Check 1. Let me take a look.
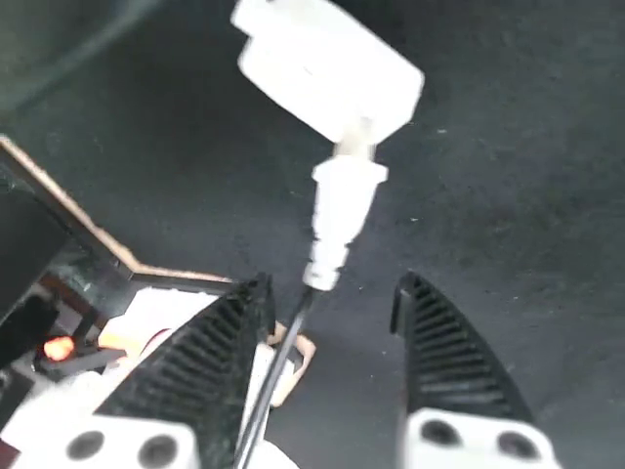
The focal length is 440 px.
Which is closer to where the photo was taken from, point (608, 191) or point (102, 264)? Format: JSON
{"estimate": "point (608, 191)"}
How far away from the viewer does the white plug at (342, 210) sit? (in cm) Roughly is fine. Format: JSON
{"estimate_cm": 13}
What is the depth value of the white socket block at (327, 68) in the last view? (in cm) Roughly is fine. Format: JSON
{"estimate_cm": 13}
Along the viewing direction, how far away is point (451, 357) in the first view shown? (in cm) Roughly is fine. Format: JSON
{"estimate_cm": 10}
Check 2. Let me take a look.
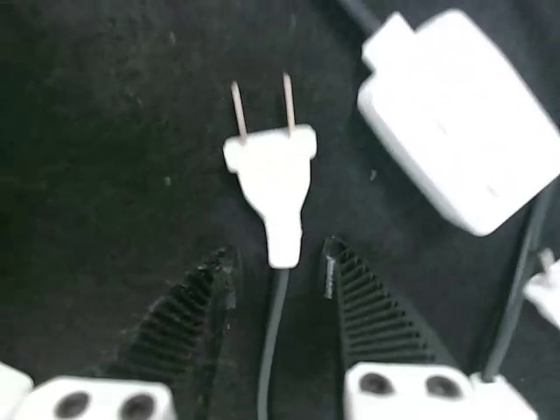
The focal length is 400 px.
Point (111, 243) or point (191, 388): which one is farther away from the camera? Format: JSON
{"estimate": "point (111, 243)"}
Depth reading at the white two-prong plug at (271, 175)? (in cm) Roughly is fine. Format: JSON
{"estimate_cm": 11}
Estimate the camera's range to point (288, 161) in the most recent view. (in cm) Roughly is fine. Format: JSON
{"estimate_cm": 11}
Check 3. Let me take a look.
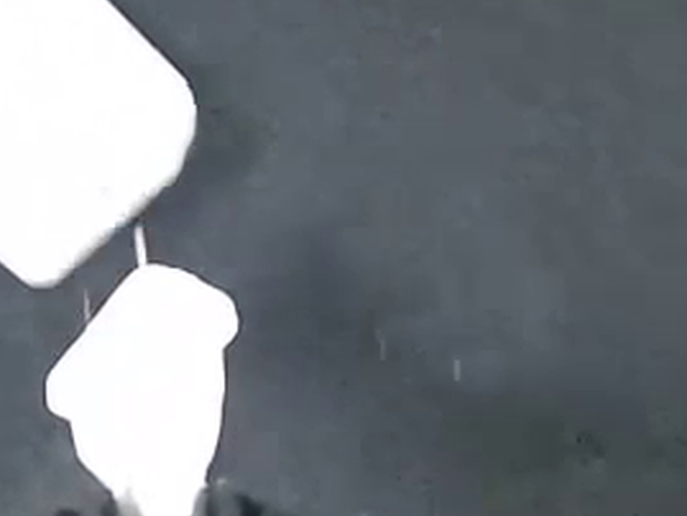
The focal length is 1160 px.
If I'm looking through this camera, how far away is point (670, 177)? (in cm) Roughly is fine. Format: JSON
{"estimate_cm": 16}
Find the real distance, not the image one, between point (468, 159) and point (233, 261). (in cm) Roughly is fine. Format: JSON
{"estimate_cm": 4}
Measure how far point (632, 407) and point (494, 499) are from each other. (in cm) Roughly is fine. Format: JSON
{"estimate_cm": 3}
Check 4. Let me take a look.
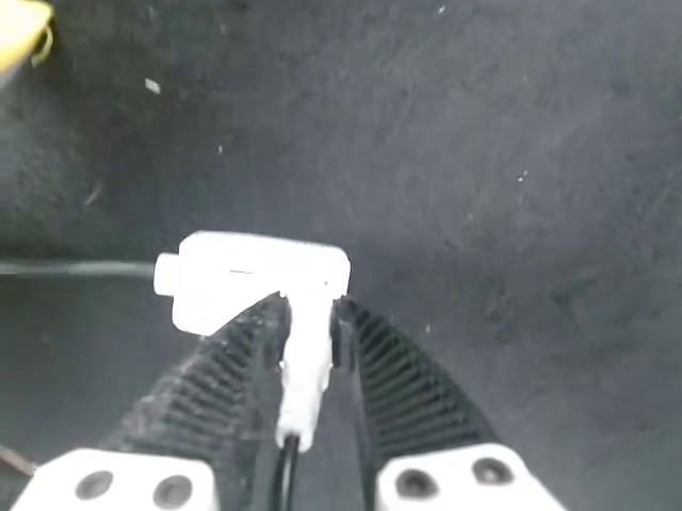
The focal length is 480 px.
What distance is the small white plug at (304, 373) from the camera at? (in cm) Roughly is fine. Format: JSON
{"estimate_cm": 13}
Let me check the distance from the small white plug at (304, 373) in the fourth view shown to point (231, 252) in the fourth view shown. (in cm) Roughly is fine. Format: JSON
{"estimate_cm": 4}
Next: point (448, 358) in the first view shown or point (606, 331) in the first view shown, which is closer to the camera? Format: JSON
{"estimate": "point (448, 358) in the first view shown"}
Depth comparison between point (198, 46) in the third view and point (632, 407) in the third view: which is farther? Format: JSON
{"estimate": "point (632, 407) in the third view"}
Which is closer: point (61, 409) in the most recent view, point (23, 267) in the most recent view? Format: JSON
{"estimate": "point (23, 267) in the most recent view"}
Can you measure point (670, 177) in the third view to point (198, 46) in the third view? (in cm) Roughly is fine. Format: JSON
{"estimate_cm": 7}
